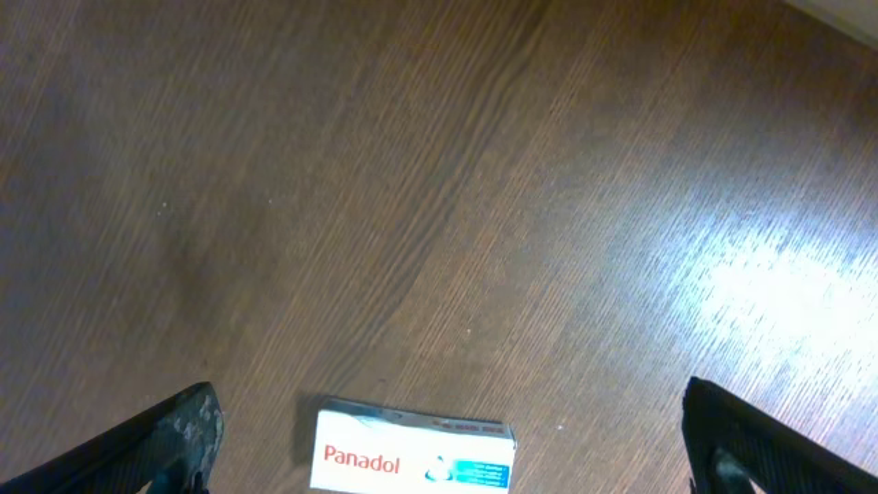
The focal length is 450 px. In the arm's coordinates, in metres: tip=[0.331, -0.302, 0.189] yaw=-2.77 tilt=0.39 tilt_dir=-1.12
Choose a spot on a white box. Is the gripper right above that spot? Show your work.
White box: pixel (388, 450)
Going straight down, the gripper lands at: (445, 287)
Gap right in the image ≈ -0.034 m
Gap up in the image ≈ -0.096 m
Image right, in the arm's axes = (cos(yaw), sin(yaw)) = (cos(-2.77), sin(-2.77)) = (-0.932, -0.363)
Image up, in the arm's axes = (-sin(yaw), cos(yaw)) = (0.363, -0.932)
Move = gap right * image right + gap up * image up = -0.034 * (-0.932, -0.363) + (-0.096) * (0.363, -0.932) = (-0.003, 0.102) m
New position = tip + move = (0.331, -0.302) + (-0.003, 0.102) = (0.328, -0.200) m
Length of the move = sqrt((-0.003)^2 + 0.102^2) = 0.102 m
Lined up (within 0.02 m)? 0.102 >= 0.02, so no
